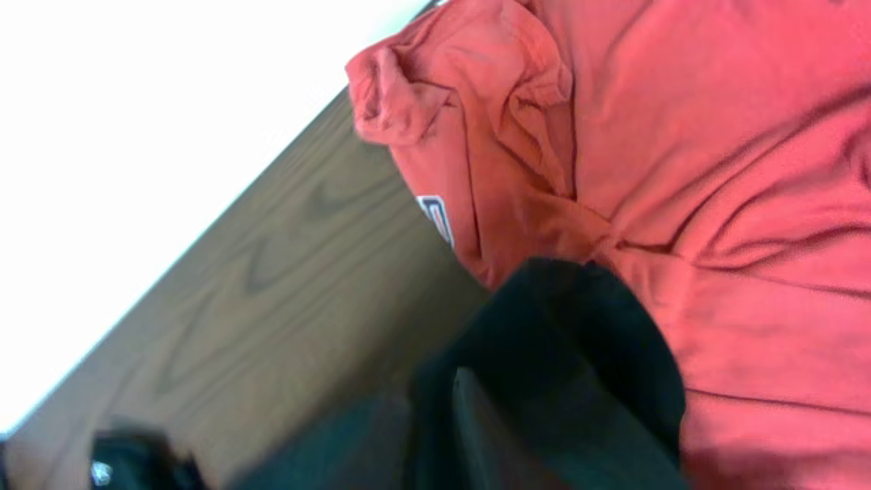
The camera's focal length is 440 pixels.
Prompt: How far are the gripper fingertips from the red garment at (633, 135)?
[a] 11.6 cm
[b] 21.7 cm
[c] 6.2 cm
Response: b

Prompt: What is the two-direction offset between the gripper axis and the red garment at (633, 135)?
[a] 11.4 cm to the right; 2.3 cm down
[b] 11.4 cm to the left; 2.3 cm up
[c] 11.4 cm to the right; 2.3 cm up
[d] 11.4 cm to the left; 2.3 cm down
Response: c

